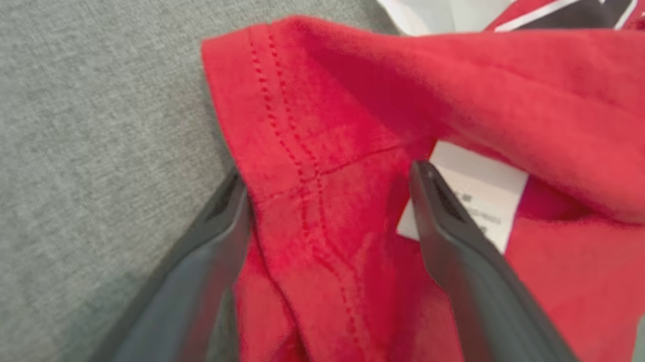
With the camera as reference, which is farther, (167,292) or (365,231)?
(365,231)

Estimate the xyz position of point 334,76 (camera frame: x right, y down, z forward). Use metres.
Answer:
(0.003, -0.027, 0.096)

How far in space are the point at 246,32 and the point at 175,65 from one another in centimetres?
2.3

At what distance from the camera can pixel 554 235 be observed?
0.299ft

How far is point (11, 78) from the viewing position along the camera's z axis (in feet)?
0.274

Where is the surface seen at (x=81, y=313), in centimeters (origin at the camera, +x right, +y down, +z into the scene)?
(-5.0, 2.7, 7.8)

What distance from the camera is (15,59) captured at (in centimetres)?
8.5

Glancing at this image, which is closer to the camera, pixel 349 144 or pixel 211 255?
pixel 211 255

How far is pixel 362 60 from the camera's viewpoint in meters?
0.090

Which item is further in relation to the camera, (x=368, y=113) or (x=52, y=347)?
(x=368, y=113)

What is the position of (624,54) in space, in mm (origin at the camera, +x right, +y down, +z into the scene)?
(73, -30, 86)

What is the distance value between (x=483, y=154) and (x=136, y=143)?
0.289 feet

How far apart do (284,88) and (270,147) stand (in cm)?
1.6

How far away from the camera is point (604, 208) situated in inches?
3.47

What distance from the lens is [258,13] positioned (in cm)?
11.6

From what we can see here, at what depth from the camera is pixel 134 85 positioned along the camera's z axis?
0.310ft

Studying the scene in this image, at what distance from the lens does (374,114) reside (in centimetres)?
10.1

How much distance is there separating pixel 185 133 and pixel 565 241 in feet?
0.319

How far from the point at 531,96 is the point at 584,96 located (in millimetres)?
14

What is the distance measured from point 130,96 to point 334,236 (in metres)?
0.063

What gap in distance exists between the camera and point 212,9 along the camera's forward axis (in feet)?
0.359
